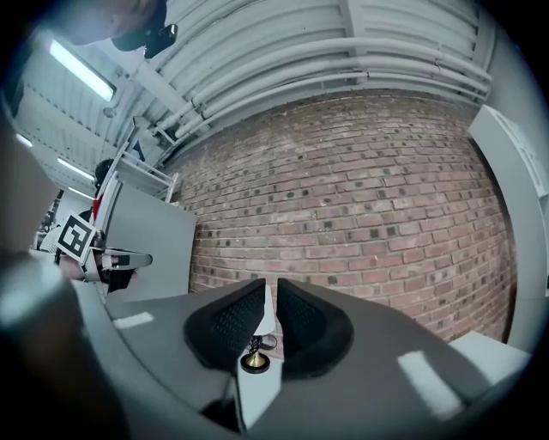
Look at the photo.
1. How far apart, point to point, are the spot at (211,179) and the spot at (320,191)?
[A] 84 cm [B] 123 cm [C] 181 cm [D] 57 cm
A
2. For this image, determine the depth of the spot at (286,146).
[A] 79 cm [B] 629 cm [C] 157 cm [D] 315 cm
A
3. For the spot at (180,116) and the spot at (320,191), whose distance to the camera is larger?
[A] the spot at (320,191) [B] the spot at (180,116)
B
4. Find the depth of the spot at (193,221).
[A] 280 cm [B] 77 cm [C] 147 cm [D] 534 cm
B
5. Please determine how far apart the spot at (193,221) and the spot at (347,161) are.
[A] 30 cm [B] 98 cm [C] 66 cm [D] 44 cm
B
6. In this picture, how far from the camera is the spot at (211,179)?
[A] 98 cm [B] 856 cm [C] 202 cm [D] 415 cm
A
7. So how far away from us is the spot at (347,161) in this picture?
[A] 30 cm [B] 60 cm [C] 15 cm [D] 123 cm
B
